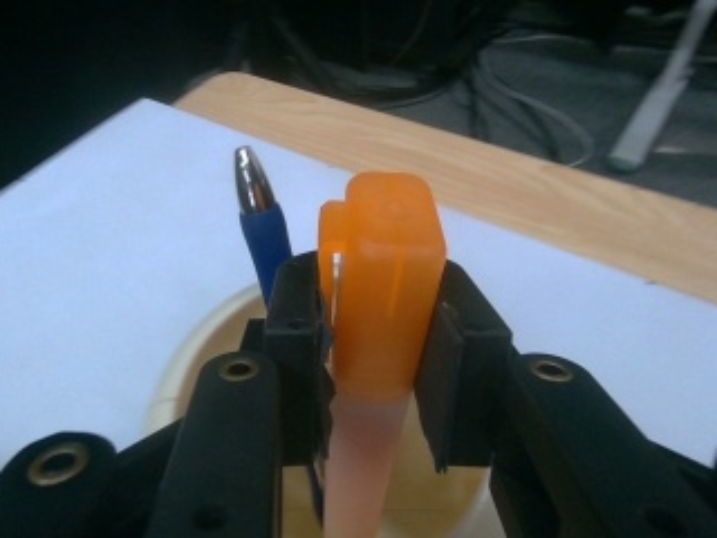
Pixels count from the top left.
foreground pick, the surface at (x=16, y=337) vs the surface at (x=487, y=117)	the surface at (x=16, y=337)
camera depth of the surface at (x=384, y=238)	82 millimeters
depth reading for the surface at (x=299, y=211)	306 millimeters
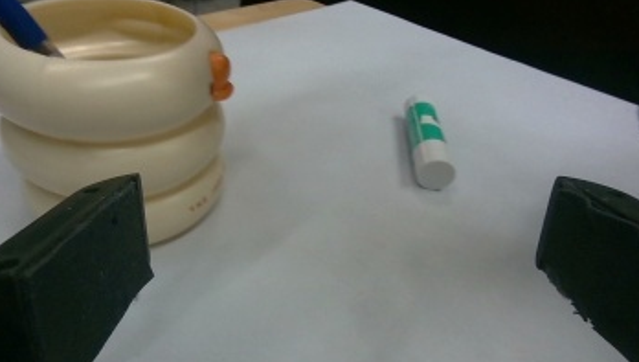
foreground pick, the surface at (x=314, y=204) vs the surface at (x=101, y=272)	the surface at (x=101, y=272)
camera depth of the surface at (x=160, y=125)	160 millimeters
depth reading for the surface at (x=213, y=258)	206 millimeters
